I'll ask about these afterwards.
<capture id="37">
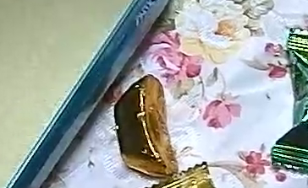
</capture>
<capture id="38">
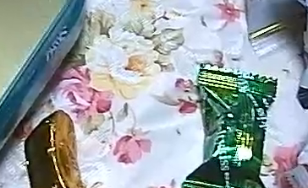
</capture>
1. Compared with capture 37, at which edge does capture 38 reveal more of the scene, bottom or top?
Top.
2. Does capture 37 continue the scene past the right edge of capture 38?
No.
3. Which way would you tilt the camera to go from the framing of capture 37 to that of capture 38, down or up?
Up.
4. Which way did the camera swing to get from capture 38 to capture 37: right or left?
Left.
